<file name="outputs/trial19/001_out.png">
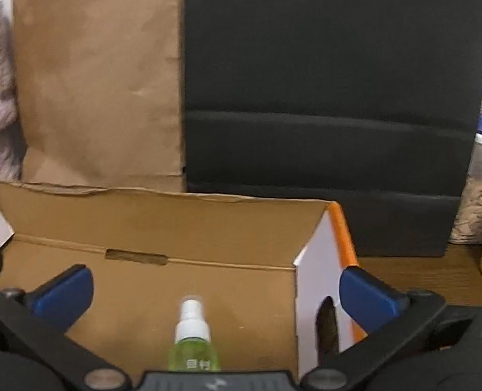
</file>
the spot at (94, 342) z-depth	243 mm
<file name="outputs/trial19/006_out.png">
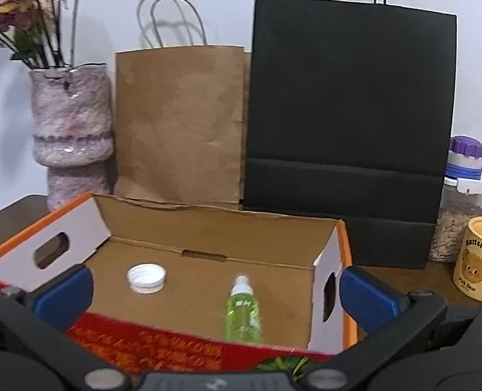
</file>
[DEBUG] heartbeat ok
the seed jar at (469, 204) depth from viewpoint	437 mm
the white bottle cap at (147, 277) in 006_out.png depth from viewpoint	403 mm
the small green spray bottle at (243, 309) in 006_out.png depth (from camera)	341 mm
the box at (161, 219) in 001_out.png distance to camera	311 mm
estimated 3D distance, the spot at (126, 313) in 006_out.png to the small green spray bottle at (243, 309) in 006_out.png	123 mm
